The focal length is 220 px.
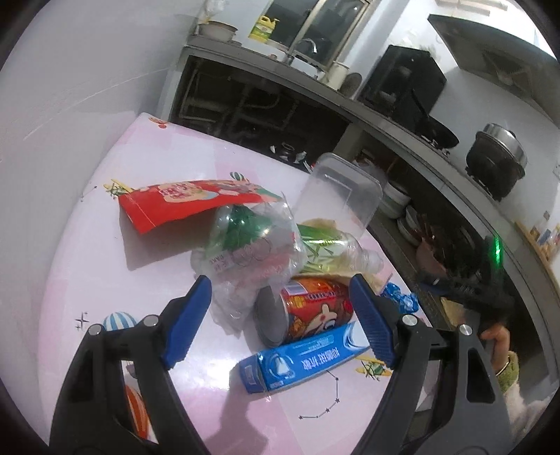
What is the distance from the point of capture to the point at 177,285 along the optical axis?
0.199m

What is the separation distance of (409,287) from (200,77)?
171.4cm

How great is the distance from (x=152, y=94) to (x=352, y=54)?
165.0cm

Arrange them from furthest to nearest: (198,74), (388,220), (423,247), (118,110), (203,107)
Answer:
(203,107)
(198,74)
(388,220)
(423,247)
(118,110)

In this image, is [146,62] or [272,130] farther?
[272,130]

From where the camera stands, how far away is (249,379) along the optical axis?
0.140 meters

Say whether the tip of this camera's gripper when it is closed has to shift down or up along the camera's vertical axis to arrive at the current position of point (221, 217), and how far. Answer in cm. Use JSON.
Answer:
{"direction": "up", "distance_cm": 4.1}

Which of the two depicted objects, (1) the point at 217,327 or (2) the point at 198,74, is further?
(2) the point at 198,74

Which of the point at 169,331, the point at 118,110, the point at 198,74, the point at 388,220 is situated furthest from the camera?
the point at 198,74

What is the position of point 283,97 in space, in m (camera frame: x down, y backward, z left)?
(-0.854, -1.289, -0.011)

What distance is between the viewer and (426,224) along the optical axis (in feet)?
2.525

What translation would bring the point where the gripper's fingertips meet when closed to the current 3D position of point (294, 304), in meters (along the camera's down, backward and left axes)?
(0.034, -0.043, -0.011)

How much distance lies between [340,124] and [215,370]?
1.580 metres

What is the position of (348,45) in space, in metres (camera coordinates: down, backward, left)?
(-1.544, -1.325, -0.576)

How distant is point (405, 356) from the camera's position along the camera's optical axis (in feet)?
0.175

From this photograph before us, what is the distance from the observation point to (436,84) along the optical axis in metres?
0.969

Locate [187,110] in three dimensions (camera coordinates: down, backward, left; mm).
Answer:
(-812, -1292, 682)

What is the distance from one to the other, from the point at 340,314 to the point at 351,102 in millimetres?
1211

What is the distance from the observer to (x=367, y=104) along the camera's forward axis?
137.5cm

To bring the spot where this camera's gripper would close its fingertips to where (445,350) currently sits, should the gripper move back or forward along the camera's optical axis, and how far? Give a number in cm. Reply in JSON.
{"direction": "back", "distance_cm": 7.7}

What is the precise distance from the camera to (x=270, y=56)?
1230 millimetres

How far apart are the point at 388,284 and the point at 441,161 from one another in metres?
0.581

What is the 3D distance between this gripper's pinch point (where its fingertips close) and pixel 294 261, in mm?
40

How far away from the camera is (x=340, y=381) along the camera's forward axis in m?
0.189

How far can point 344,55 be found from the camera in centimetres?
137.4

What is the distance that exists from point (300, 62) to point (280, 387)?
1822mm

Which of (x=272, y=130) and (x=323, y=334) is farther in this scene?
(x=272, y=130)
